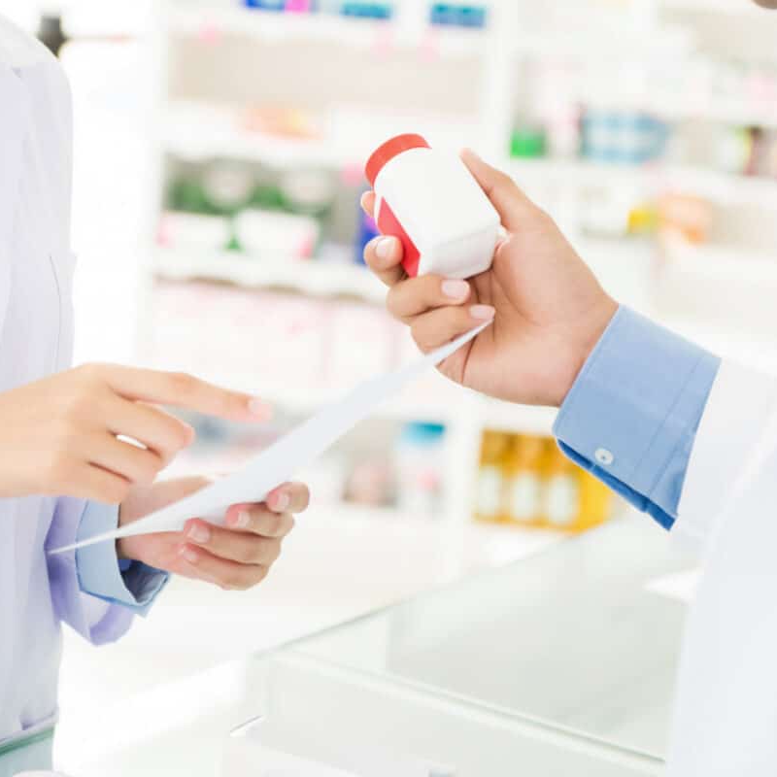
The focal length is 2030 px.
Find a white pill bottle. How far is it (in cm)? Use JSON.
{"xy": [432, 209], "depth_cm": 103.4}
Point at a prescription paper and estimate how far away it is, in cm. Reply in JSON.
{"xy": [283, 455], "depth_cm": 91.3}
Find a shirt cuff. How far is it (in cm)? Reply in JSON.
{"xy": [638, 411], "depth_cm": 112.9}
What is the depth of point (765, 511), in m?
0.882
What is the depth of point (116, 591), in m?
1.155
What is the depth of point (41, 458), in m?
0.934
